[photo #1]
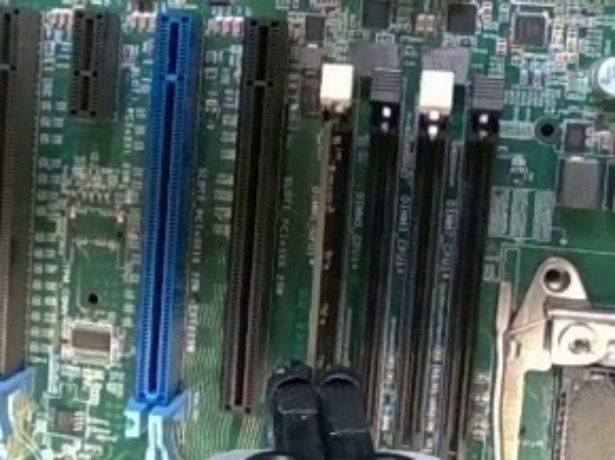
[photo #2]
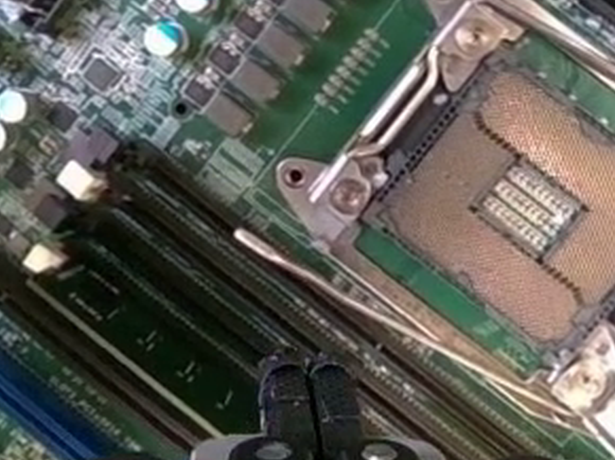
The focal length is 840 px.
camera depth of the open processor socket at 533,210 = 19.9 centimetres
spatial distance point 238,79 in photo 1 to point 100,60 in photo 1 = 3.2 centimetres
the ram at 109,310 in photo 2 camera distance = 19.1 centimetres
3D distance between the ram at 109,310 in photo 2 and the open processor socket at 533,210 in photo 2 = 10.1 centimetres
